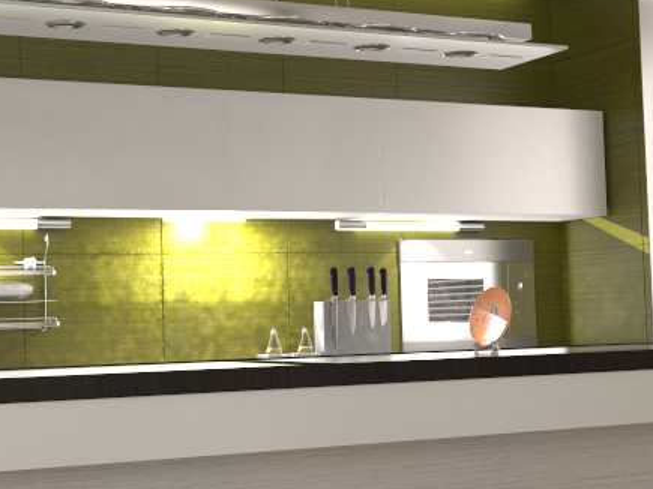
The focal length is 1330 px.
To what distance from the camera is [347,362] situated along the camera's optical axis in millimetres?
3377

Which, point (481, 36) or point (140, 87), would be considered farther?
point (140, 87)

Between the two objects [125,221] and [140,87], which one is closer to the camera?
[140,87]

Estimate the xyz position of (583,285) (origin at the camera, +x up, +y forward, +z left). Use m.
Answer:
(-0.17, 5.65, -1.08)

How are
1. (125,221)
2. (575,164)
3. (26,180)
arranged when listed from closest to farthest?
(26,180), (125,221), (575,164)

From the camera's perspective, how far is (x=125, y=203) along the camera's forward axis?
14.8 feet

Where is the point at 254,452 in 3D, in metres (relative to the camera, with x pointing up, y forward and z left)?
(-0.48, 3.07, 0.17)

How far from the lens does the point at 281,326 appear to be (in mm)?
5132

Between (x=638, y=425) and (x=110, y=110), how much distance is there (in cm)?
201

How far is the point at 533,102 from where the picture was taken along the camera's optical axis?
577cm

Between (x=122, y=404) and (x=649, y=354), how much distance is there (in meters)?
1.49

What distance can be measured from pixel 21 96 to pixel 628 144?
2.45 meters

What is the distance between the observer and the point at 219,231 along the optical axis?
5.04 metres

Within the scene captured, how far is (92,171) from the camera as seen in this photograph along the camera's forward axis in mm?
4467

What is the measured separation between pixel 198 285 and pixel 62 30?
70.7 inches

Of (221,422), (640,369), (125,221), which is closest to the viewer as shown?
(221,422)

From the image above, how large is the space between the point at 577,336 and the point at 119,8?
9.88 ft

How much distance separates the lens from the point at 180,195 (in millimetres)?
4614

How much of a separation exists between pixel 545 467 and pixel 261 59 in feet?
7.09

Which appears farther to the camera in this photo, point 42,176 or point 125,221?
point 125,221

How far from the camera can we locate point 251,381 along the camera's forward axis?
3069 millimetres

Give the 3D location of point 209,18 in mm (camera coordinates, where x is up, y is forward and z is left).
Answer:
(558, 3274, 290)

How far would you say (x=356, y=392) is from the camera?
3203 millimetres
